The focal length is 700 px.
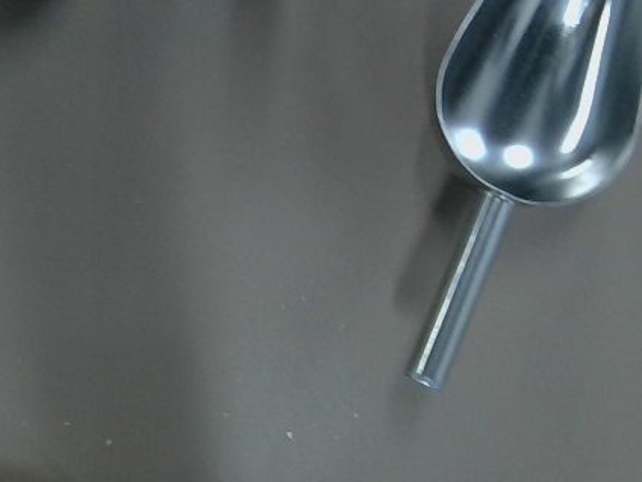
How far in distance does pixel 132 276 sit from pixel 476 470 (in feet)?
0.716

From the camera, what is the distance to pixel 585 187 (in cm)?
33.7

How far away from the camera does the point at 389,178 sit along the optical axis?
374mm

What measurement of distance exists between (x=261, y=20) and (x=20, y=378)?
0.229m

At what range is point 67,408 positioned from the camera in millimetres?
374

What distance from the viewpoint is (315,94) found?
0.366m

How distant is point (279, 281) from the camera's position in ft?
1.233

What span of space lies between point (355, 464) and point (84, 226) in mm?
197

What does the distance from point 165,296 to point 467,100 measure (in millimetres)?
184

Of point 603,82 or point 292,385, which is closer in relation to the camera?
point 603,82

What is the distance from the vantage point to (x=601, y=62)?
352mm

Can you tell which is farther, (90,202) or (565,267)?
(565,267)

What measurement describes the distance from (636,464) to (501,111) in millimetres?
216

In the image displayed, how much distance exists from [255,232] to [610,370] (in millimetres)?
211

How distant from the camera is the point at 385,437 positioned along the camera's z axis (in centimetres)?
39.0

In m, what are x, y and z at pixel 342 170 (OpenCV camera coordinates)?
(0.011, -0.037, 0.372)

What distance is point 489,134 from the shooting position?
0.347m

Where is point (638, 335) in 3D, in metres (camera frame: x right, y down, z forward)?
(0.174, 0.052, 0.396)

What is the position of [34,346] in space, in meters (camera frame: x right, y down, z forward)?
(-0.154, 0.057, 0.369)

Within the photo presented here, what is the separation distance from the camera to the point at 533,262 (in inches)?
15.20
